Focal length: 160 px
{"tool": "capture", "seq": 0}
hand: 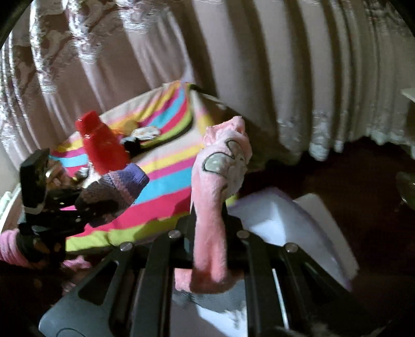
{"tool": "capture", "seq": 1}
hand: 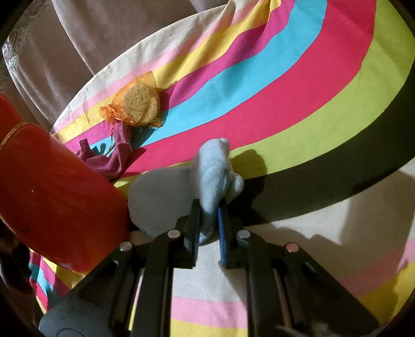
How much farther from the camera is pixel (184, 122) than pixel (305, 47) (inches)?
Approx. 4.7 inches.
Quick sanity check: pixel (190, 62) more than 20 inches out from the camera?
Nope.
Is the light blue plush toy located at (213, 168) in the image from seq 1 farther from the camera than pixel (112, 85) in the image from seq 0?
Nope.
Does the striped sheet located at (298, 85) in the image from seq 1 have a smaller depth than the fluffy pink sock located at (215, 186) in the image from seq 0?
Nope.
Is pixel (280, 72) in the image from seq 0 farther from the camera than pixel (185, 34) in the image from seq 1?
Yep.
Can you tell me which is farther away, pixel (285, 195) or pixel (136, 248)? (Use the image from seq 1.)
Pixel (285, 195).
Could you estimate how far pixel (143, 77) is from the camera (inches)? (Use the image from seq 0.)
Approx. 24.6 inches.
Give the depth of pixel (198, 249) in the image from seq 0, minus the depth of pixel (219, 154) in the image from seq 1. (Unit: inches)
-1.9 inches.
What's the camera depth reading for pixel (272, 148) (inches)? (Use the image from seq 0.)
Approx. 36.7 inches.
